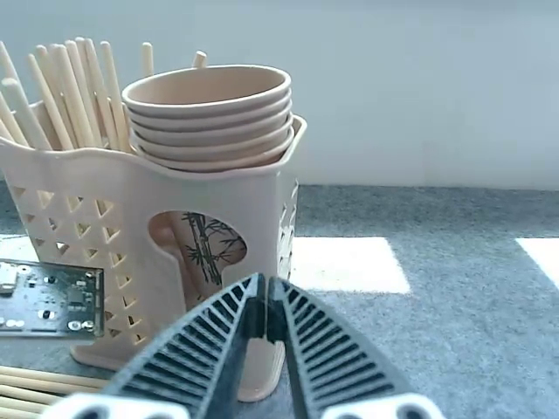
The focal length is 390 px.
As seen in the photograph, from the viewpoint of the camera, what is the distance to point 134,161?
16.6 centimetres

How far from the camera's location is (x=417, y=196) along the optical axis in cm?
48.2

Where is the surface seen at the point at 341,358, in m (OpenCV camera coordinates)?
(0.012, 0.035, 0.093)

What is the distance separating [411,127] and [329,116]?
3.91 inches

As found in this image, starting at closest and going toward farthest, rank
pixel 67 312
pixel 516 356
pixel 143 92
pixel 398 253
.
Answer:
1. pixel 67 312
2. pixel 143 92
3. pixel 516 356
4. pixel 398 253

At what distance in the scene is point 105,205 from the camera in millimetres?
188

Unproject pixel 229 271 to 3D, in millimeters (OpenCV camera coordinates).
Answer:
(-29, 29, 189)

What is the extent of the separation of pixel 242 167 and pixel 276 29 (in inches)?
11.26

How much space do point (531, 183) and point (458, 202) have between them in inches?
4.69

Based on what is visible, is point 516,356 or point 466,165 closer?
point 516,356

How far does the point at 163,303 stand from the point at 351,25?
1.077 feet

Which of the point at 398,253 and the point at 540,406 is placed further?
the point at 398,253

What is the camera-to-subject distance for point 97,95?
231mm

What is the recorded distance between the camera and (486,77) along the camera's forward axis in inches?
17.15

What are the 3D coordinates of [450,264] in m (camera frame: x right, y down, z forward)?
(0.151, 0.051, 0.371)

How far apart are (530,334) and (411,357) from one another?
0.333ft

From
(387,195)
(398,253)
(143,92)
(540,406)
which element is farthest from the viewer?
(387,195)

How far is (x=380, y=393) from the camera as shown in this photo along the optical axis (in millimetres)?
82

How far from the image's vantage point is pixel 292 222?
0.732 ft

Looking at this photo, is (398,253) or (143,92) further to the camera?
(398,253)

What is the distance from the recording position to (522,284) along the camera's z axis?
352mm

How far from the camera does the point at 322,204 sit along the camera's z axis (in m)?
0.456

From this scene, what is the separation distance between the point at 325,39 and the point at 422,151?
0.589 feet
